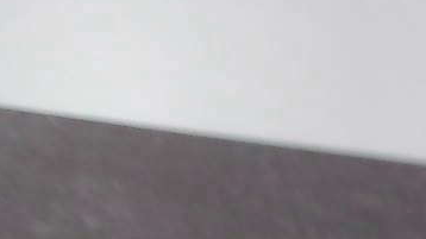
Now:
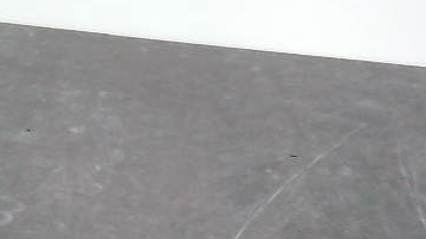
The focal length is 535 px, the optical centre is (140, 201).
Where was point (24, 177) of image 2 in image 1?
out of view
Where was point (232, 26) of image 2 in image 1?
[240, 122]
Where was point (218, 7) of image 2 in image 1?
[227, 105]
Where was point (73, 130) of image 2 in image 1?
[88, 220]
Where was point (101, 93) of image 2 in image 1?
[115, 183]
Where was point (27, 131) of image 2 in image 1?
[45, 220]
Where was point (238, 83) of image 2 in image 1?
[244, 176]
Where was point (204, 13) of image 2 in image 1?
[214, 109]
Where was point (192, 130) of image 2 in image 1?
[198, 223]
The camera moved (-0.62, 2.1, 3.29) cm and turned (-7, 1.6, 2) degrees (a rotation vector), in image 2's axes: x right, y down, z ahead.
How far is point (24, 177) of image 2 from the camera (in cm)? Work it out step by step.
Match in image 1: out of view, so can't triangulate
Depth by eye ≈ 38.9 cm
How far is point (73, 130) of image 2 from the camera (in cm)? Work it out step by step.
Match in image 1: (88, 220)
Lens distortion: small
With the camera's turn undone = (88, 220) rotated by (7, -1.6, -2) degrees = (72, 157)
Parallax in y = 157 - 130 = 27 px
Pixels from centre = 157 - 201 = -44 px
Depth = (focal length · move down - pixels from centre · move ahead) / parallax = (535 · 2.1 - (-44) · 3.29) / 27 = (1123.5 - (-144.76)) / 27 = 1268.26 / 27 = 47.0 cm
